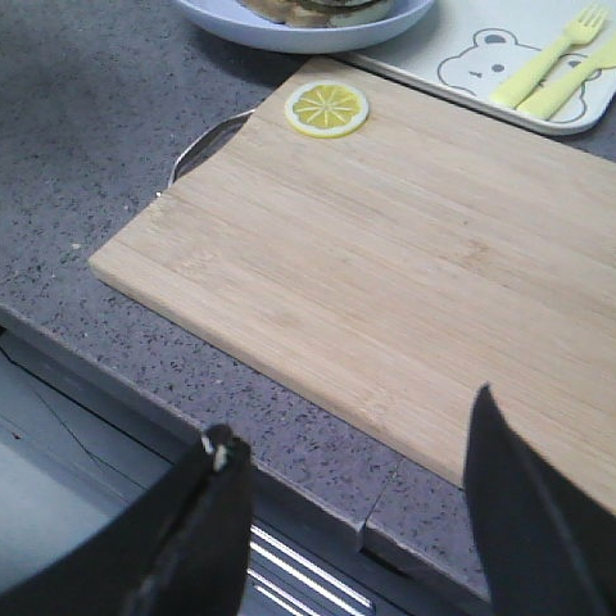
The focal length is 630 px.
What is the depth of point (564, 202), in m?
0.387
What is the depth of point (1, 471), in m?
1.058
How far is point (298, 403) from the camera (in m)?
0.324
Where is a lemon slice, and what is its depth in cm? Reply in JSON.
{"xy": [327, 108], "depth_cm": 43.4}
